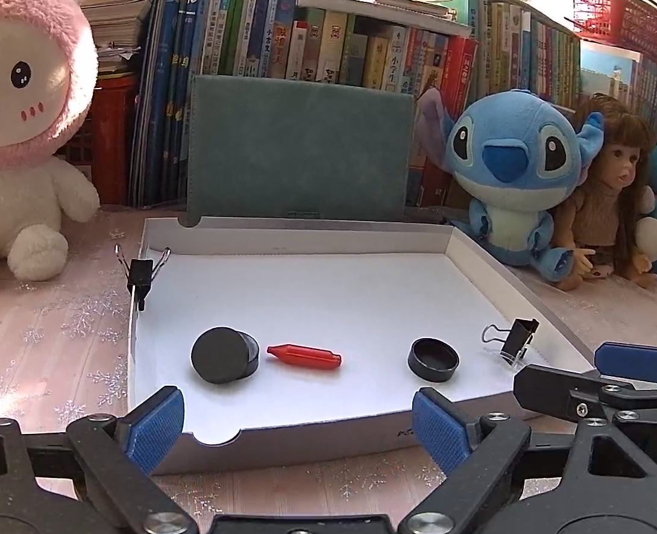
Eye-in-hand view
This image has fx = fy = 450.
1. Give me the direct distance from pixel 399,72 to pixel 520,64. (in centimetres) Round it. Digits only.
20
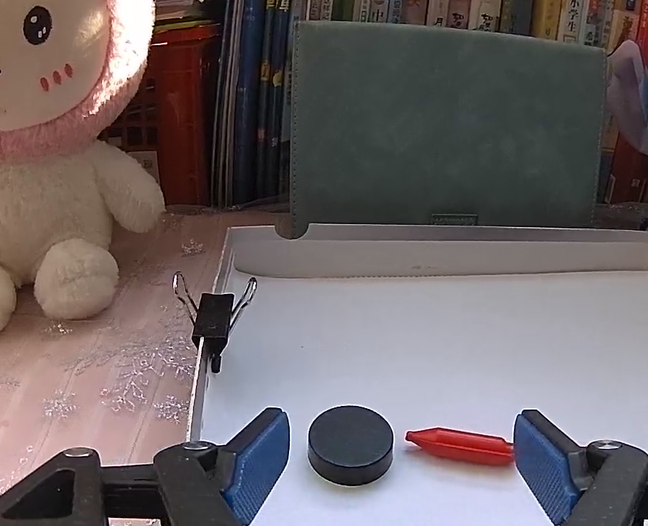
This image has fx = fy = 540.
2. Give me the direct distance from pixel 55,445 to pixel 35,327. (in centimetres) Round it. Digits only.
9
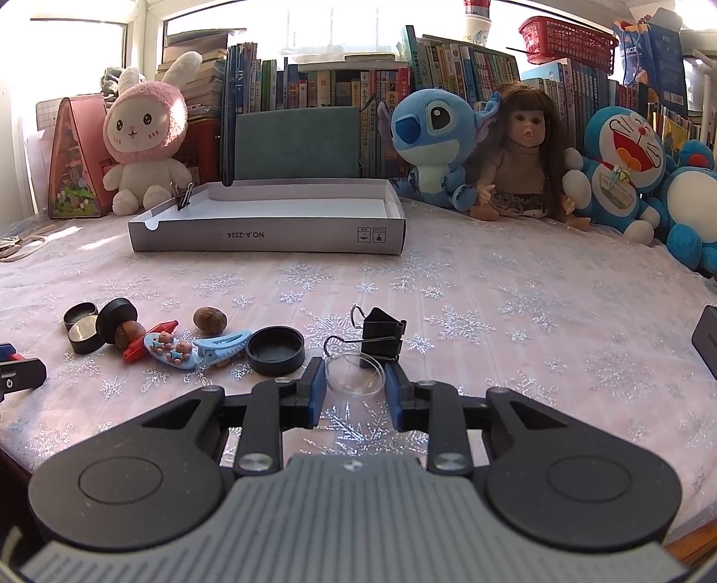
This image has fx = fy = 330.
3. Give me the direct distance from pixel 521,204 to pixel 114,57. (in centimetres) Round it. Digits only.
108
